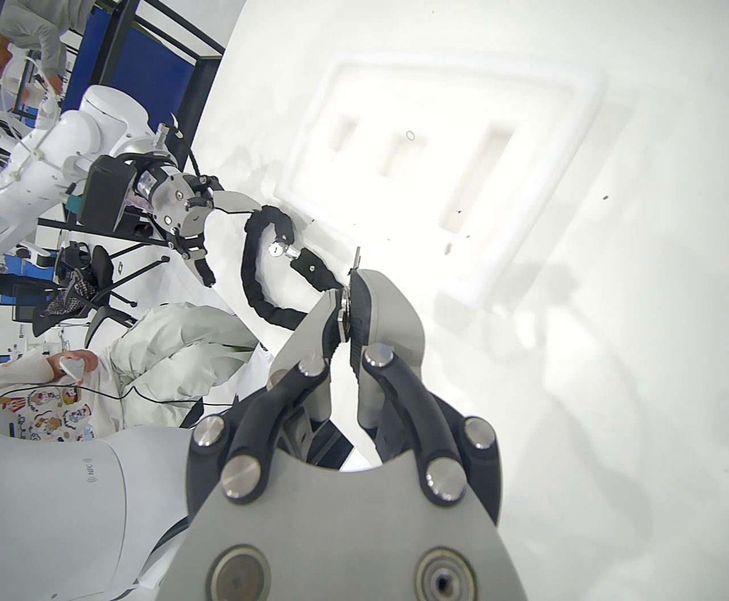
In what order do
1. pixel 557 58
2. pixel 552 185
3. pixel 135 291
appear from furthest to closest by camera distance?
1. pixel 135 291
2. pixel 557 58
3. pixel 552 185

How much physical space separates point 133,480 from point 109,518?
0.172ft

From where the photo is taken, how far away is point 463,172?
0.25 m

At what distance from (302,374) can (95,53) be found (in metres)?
1.55

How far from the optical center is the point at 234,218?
0.51m

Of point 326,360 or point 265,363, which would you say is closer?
point 326,360

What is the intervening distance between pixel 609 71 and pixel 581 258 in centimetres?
16.4

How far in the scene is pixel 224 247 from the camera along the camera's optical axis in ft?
1.70

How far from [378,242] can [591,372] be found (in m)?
0.22

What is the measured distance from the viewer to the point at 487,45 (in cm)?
26.4

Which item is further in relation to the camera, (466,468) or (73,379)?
(73,379)

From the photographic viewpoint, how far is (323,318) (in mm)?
109

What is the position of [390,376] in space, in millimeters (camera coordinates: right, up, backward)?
(11, -26, -83)

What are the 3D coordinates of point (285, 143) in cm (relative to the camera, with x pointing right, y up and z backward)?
(-11.3, 24.0, -43.8)

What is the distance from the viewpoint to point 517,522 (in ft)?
0.74

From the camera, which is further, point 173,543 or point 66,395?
point 66,395

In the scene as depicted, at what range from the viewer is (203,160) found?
59.7 cm

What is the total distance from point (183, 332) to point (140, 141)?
2.206 feet

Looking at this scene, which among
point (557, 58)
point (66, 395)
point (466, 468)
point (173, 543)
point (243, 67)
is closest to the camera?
point (466, 468)

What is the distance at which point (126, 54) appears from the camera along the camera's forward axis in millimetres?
973

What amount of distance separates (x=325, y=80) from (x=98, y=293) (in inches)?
86.38

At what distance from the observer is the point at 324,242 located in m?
0.38

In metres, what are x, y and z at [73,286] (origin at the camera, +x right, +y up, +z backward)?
(-1.857, 0.026, -1.711)
